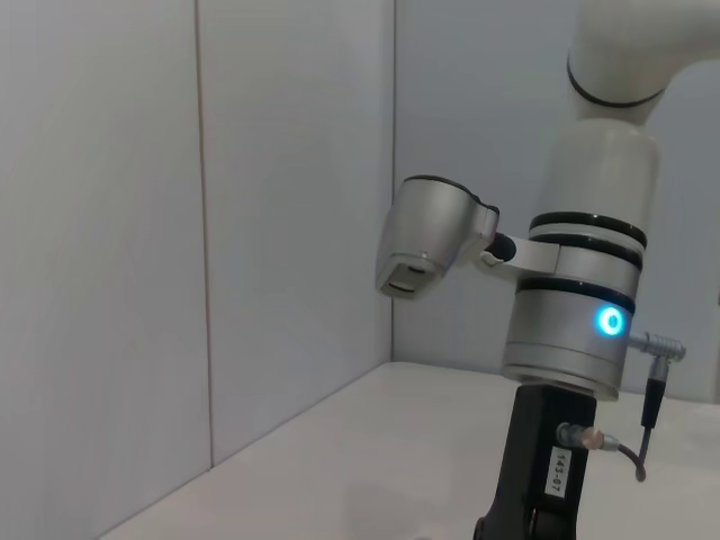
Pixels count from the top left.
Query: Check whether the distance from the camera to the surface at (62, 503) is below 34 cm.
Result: no
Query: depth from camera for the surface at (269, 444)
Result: 64.9 cm
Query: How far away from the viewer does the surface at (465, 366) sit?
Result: 90.8 cm
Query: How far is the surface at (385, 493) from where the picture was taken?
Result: 56.1 cm
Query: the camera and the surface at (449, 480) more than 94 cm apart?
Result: no
